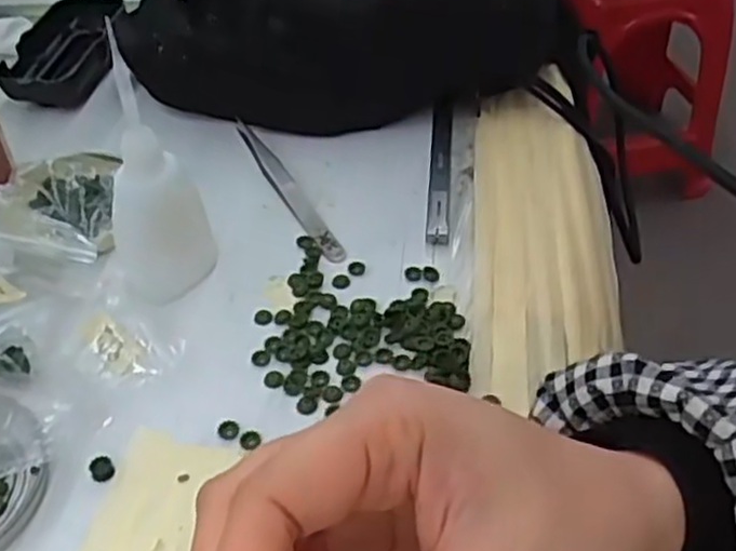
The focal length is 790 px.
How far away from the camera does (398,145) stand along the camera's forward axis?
44.2 centimetres

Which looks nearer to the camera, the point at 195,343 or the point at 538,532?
the point at 538,532

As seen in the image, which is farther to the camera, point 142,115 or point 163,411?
point 142,115

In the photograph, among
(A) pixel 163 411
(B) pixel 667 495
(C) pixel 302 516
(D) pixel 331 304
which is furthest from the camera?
(D) pixel 331 304

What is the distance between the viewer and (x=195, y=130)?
1.550 feet

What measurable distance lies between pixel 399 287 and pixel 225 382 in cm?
9.2

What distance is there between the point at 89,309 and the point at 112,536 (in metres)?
0.12

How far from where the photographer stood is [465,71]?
1.487 ft

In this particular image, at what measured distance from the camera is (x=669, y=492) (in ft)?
0.71

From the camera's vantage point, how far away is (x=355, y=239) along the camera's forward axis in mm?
391

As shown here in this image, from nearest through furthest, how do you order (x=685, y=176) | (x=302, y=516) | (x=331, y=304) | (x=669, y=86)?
(x=302, y=516) < (x=331, y=304) < (x=685, y=176) < (x=669, y=86)

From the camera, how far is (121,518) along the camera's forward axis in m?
0.29

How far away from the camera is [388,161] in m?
0.43

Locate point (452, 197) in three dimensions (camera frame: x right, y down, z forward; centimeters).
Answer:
(4.4, -4.1, 41.2)

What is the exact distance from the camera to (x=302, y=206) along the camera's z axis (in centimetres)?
41.1

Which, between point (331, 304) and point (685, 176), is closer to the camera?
point (331, 304)

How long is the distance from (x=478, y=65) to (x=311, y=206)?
0.436 feet

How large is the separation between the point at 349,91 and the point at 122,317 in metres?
0.17

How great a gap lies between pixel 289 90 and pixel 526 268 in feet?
0.55

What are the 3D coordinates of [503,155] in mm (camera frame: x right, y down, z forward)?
(74, -66, 436)

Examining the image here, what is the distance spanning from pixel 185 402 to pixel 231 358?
3.0 centimetres

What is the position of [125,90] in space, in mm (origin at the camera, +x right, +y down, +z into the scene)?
(-150, -115, 490)

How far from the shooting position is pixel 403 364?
0.34 meters
